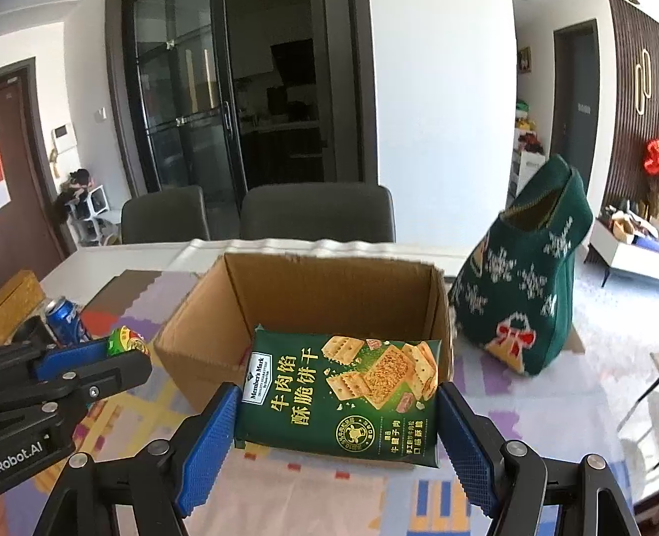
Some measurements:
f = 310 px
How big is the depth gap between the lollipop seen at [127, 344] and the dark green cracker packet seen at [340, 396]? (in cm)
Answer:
The gap is 2.3cm.
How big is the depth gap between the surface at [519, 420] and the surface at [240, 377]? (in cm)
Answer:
The gap is 7.1cm.
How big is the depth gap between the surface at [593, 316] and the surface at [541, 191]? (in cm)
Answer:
The gap is 105.8cm.
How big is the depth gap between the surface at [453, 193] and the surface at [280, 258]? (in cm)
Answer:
The gap is 96.3cm.
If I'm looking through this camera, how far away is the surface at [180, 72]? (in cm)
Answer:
Depth: 132.5cm.
